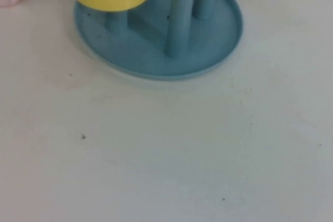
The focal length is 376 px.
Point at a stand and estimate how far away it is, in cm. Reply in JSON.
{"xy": [158, 51], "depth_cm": 40.1}
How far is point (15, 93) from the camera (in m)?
0.353
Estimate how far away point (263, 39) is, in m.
0.439
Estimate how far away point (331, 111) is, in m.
0.401
